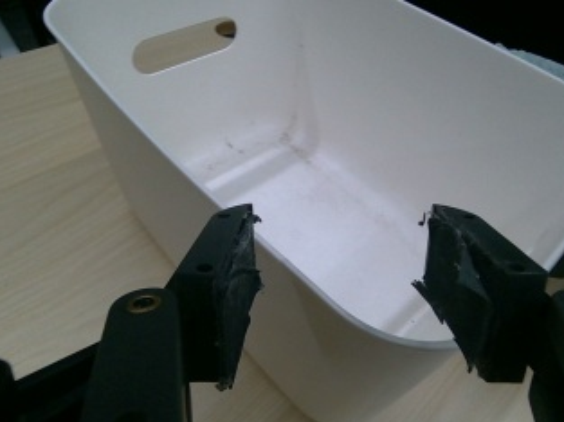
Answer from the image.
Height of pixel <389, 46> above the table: 10.9 cm
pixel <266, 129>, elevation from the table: 2.2 cm
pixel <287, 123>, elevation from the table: 2.3 cm
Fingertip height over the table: 15.4 cm
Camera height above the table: 24.6 cm
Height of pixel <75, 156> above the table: 0.0 cm
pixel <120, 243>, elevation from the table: 0.0 cm
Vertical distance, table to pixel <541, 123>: 11.0 cm
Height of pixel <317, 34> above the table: 9.4 cm
